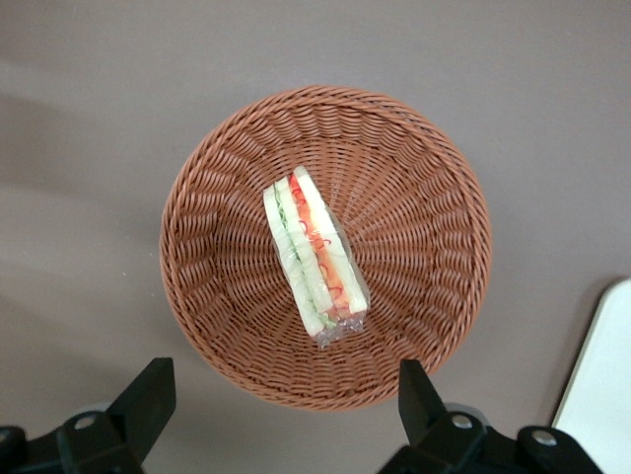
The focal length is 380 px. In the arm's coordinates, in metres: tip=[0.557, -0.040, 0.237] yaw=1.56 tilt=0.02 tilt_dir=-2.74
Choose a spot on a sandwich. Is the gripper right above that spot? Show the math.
Sandwich: pixel (314, 259)
Where the gripper would land: (302, 290)
Offset right in the picture ≈ 0.009 m
Offset up in the picture ≈ 0.021 m
Picture right, in the arm's axes = (cos(yaw), sin(yaw)) = (cos(1.56), sin(1.56)) = (0.011, 1.000)
Picture up, in the arm's axes = (-sin(yaw), cos(yaw)) = (-1.000, 0.011)
Move = offset right · picture right + offset up · picture up = 0.009 · (0.011, 1.000) + 0.021 · (-1.000, 0.011) = (-0.021, 0.009) m
Goal = tip + move = (0.557, -0.040) + (-0.021, 0.009) = (0.536, -0.031) m
Distance to move = √((-0.021)² + 0.009²) = 0.023 m
Lined up (within 0.02 m)? 0.023 ≥ 0.02, so no
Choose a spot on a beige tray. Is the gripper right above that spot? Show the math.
Beige tray: pixel (606, 386)
Where the gripper would land: (302, 290)
Offset right in the picture ≈ 0.322 m
Offset up in the picture ≈ -0.144 m
Picture right, in the arm's axes = (cos(yaw), sin(yaw)) = (cos(1.56), sin(1.56)) = (0.011, 1.000)
Picture up, in the arm's axes = (-sin(yaw), cos(yaw)) = (-1.000, 0.011)
Move = offset right · picture right + offset up · picture up = 0.322 · (0.011, 1.000) + (-0.144) · (-1.000, 0.011) = (0.148, 0.320) m
Goal = tip + move = (0.557, -0.040) + (0.148, 0.320) = (0.705, 0.280) m
Distance to move = √(0.148² + 0.320²) = 0.353 m
Lined up (within 0.02 m)? 0.353 ≥ 0.02, so no
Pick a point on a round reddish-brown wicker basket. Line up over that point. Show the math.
Round reddish-brown wicker basket: pixel (228, 178)
Where the gripper would land: (302, 290)
Offset right in the picture ≈ -0.071 m
Offset up in the picture ≈ 0.084 m
Picture right, in the arm's axes = (cos(yaw), sin(yaw)) = (cos(1.56), sin(1.56)) = (0.011, 1.000)
Picture up, in the arm's axes = (-sin(yaw), cos(yaw)) = (-1.000, 0.011)
Move = offset right · picture right + offset up · picture up = -0.071 · (0.011, 1.000) + 0.084 · (-1.000, 0.011) = (-0.085, -0.070) m
Goal = tip + move = (0.557, -0.040) + (-0.085, -0.070) = (0.472, -0.110) m
Distance to move = √((-0.085)² + (-0.070)²) = 0.110 m
Lined up to begin with (within 0.02 m)? 0.110 ≥ 0.02, so no
